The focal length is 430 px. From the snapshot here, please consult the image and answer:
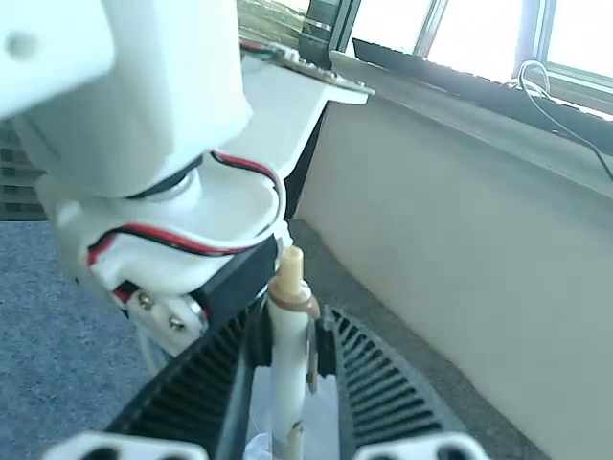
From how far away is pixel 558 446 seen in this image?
408mm

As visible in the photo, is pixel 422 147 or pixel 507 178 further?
pixel 422 147

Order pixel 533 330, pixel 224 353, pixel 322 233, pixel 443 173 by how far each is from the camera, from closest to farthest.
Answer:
pixel 224 353 → pixel 533 330 → pixel 443 173 → pixel 322 233

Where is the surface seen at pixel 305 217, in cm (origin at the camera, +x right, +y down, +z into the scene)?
(-2.2, -2.2, 70.8)

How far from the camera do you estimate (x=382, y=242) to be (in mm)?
577

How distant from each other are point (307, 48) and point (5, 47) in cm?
59.1

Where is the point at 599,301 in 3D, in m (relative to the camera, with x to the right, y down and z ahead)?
(0.246, 0.062, 0.379)

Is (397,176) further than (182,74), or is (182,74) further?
(397,176)

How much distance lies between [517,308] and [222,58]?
0.425m

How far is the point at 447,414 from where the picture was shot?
0.274ft

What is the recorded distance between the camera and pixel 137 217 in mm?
112

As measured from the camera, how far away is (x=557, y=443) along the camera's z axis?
1.340 feet

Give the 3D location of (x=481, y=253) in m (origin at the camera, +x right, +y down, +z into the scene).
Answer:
(0.175, 0.025, 0.466)

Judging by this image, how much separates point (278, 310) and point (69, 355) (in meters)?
0.298

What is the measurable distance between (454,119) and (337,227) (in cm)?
24.9

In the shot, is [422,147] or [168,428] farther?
[422,147]

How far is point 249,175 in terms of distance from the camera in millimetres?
137

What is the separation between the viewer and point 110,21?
0.248 feet

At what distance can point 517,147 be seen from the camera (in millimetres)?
404

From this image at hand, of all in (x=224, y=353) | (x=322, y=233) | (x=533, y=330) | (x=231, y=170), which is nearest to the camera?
(x=224, y=353)

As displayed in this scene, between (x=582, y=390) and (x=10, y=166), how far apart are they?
65.2 centimetres

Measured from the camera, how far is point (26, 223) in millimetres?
498

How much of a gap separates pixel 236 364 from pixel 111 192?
50 mm
